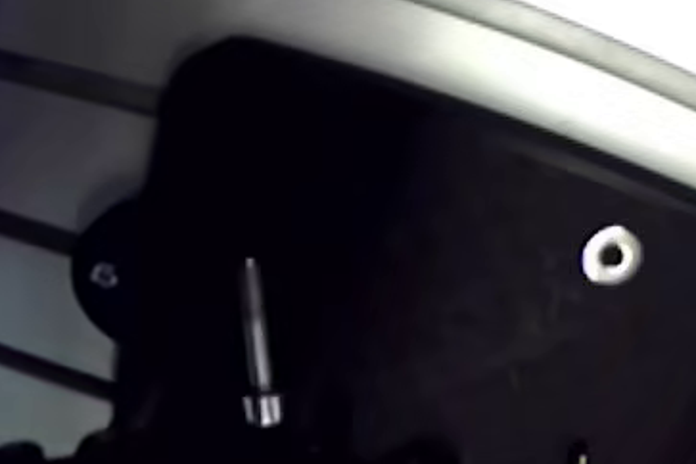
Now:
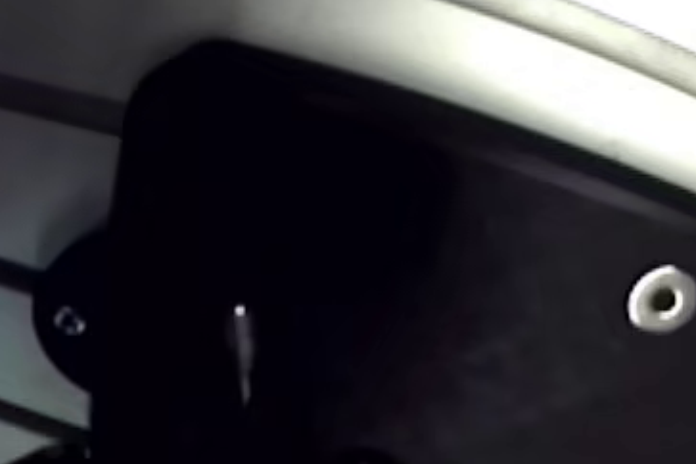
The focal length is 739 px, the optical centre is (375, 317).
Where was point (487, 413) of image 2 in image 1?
[465, 358]
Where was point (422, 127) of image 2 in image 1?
[407, 108]
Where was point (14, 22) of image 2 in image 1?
[67, 19]
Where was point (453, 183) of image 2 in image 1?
[433, 155]
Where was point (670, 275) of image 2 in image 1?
[617, 233]
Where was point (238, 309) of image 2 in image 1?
[249, 262]
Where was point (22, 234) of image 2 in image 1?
[63, 202]
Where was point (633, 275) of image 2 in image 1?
[585, 233]
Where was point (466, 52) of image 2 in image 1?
[444, 48]
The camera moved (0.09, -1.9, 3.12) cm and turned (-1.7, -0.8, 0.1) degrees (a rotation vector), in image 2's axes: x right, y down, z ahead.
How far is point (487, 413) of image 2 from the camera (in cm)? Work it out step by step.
In image 1: (465, 358)
Lens distortion: small
Without the rotation = (465, 358) rotated by (1.7, 0.8, -0.1) degrees = (475, 336)
Disparity in y = 336 − 413 = -77 px
Pixels from centre = 336 − 317 = 19 px
Depth = (focal length × move down − pixels from centre × move ahead) / disparity = (739 × (-1.9) − 19 × 3.12) / (-77) = (-1404.1 − 59.28) / (-77) = -1463.38 / (-77) = 19.0 cm
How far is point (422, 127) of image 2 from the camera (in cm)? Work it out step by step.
In image 1: (407, 108)
Lens distortion: small
Without the rotation = (407, 108) rotated by (1.7, 0.8, -0.1) degrees = (417, 84)
Disparity in y = 84 − 127 = -43 px
Pixels from centre = 84 − 317 = -233 px
Depth = (focal length × move down − pixels from centre × move ahead) / disparity = (739 × (-1.9) − (-233) × 3.12) / (-43) = (-1404.1 − (-726.96)) / (-43) = -677.14 / (-43) = 15.7 cm
